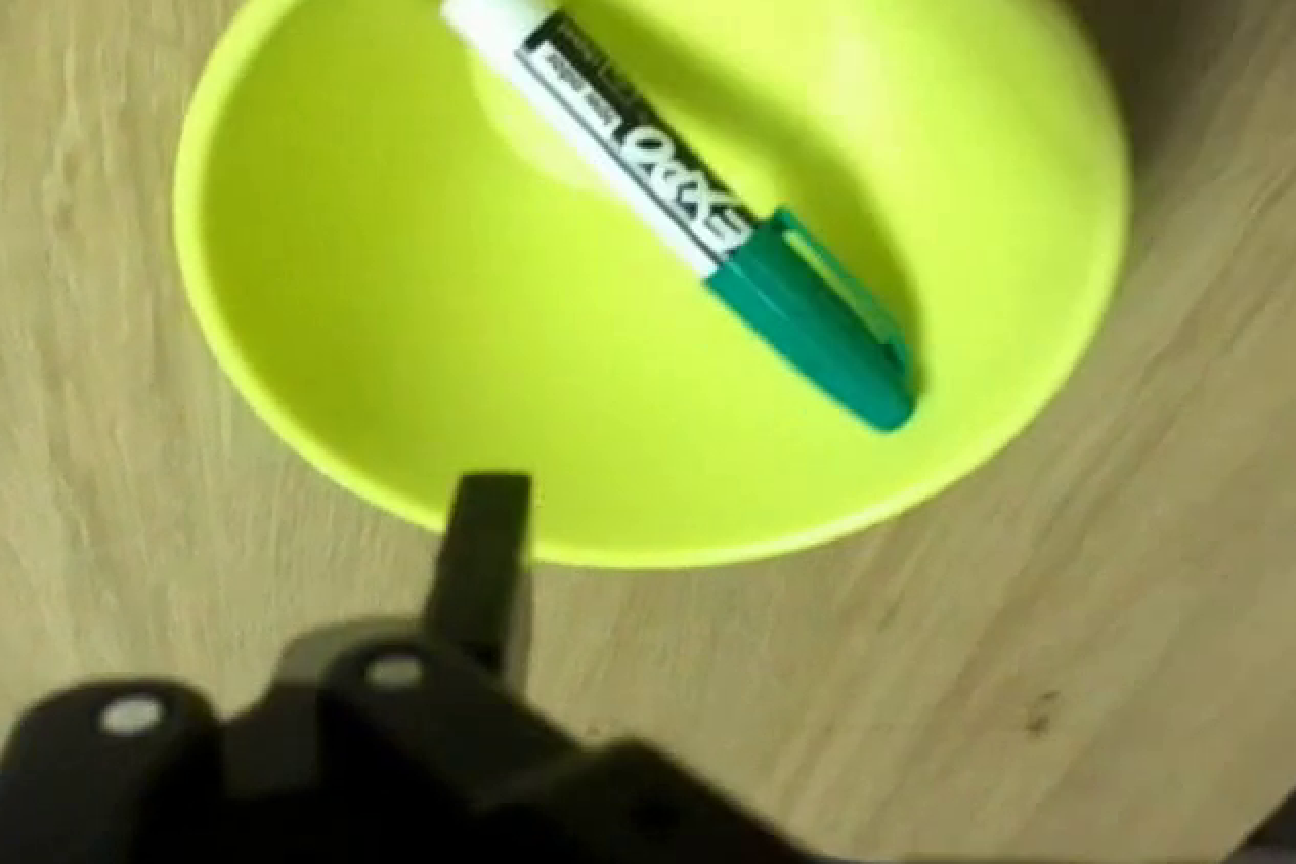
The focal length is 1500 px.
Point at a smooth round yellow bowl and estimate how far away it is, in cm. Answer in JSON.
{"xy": [459, 324], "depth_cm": 32.7}
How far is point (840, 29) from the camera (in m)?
0.314
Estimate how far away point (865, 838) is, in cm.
57.1
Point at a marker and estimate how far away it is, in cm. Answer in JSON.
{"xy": [750, 256], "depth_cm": 31.2}
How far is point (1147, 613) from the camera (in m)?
0.473
